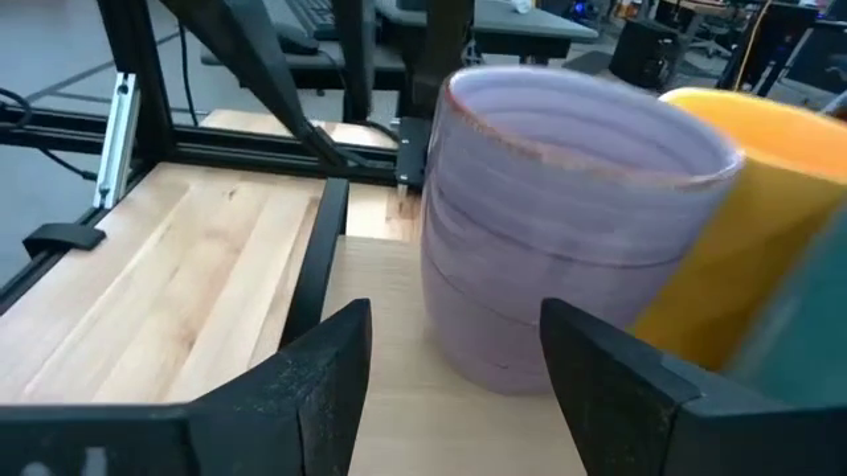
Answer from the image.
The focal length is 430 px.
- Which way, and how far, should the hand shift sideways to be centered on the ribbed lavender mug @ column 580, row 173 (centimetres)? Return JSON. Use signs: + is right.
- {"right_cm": 2.7}
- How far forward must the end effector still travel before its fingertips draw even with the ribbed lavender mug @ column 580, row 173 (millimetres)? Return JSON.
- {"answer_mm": 5}
